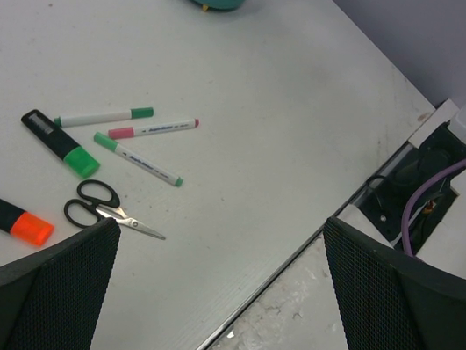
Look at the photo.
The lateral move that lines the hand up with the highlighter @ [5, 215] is 225 millimeters left.
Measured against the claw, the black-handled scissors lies left.
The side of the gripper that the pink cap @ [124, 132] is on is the left.
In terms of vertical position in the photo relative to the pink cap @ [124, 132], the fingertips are further down.
